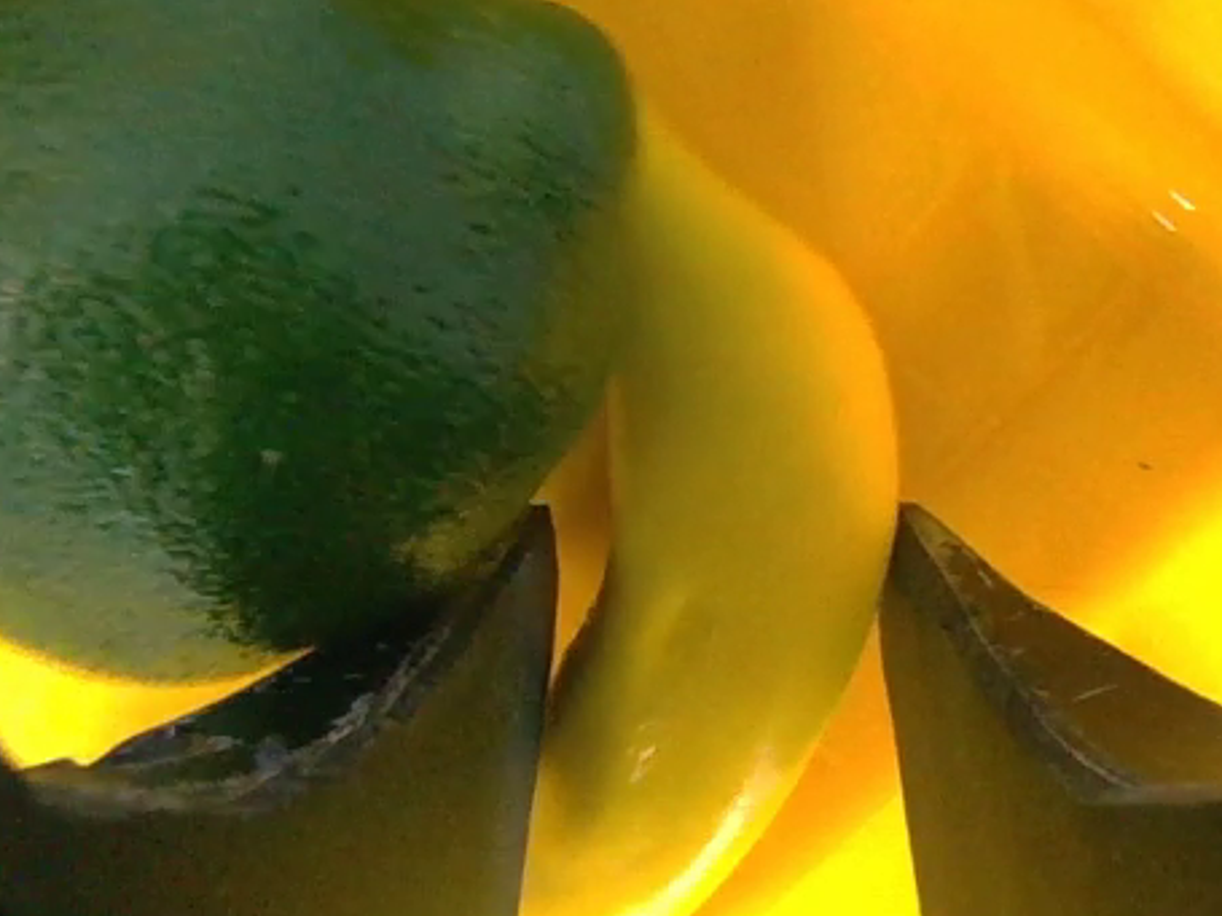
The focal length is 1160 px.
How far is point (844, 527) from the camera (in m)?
0.13
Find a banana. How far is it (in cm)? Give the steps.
Position in the image: (756, 471)
Edge pixels: (603, 578), (871, 621)
Size in pixels = √((871 - 603)² + (621 - 578)²) = 271 px
Actual size ≈ 3.1 cm
Depth = focal length × actual size / size in pixels = 1160 × 3.1 / 271 = 13.3 cm
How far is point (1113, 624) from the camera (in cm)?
15.7
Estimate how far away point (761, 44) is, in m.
0.13
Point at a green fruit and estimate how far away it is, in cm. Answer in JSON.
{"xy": [154, 283], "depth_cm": 8.9}
